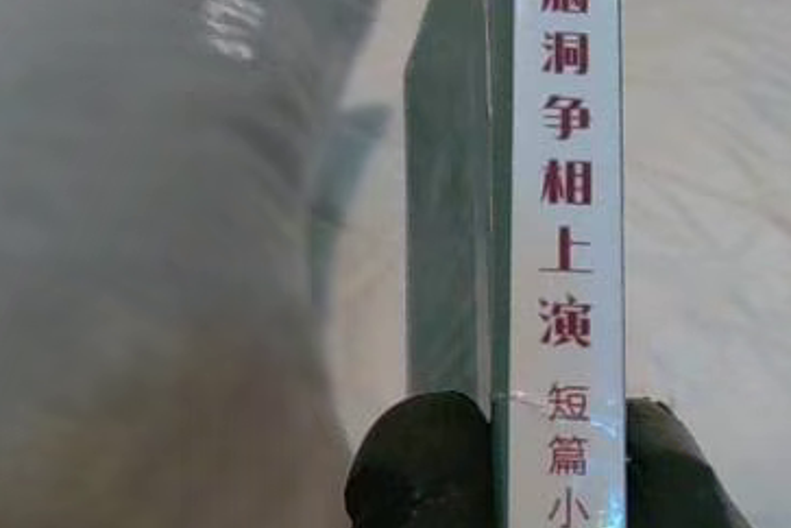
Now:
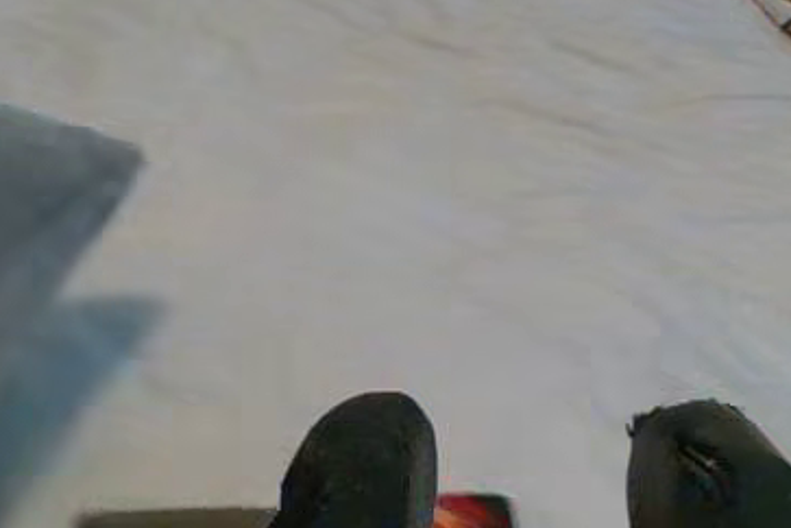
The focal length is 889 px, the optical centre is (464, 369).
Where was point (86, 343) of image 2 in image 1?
[354, 132]
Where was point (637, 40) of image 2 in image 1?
out of view
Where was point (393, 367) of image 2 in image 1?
hidden
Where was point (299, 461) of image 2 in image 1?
on the gripper
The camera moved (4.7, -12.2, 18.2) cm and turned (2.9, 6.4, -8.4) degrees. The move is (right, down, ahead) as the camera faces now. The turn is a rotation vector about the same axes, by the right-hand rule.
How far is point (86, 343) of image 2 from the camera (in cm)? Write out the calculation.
Same point in image 1: (354, 132)
Lens distortion: small
With the camera's turn undone = (354, 132) rotated by (-2.9, -6.4, 8.4) degrees = (287, 155)
Disparity in x = 287 - 86 = 201 px
Pixels from centre = 287 - 464 = -177 px
Depth = (focal length * move right - pixels from centre * move ahead) / disparity = (889 * 4.7 - (-177) * 18.2) / 201 = (4178.3 - (-3221.4)) / 201 = 7399.7 / 201 = 36.8 cm
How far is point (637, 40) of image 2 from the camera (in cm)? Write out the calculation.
Same point in image 1: out of view, so can't triangulate
Depth by eye ≈ 67.3 cm
